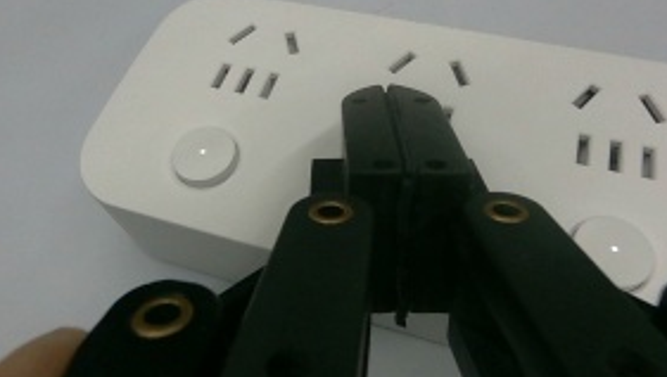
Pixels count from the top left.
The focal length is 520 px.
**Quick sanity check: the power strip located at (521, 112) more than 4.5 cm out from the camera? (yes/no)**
Yes

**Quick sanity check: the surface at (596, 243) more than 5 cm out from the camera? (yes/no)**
Yes

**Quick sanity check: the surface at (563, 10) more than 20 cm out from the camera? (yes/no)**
No

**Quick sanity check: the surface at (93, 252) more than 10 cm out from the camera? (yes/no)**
Yes

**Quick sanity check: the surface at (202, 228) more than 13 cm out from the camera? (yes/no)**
No

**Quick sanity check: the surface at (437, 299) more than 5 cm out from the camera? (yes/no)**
Yes

